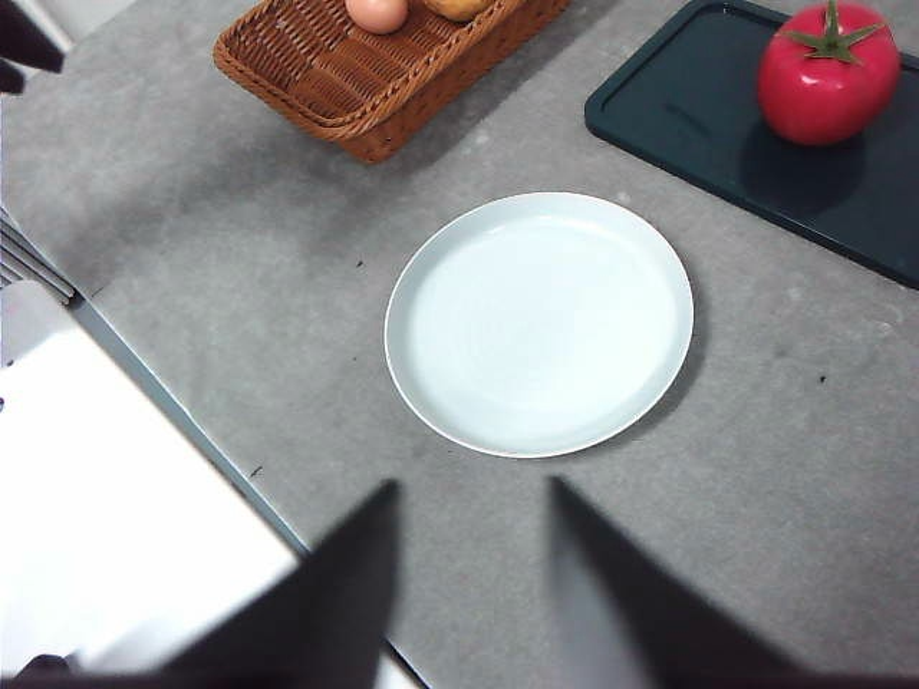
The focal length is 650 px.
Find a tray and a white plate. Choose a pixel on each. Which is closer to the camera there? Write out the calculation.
Tray: pixel (678, 106), depth ≈ 45.9 cm
White plate: pixel (537, 333), depth ≈ 39.6 cm
Compare the depths: 39.6 < 45.9
Answer: white plate
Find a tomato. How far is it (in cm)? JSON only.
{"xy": [830, 61], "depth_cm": 37.0}
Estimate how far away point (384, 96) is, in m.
0.448
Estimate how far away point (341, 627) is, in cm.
8.2
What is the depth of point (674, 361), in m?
0.358
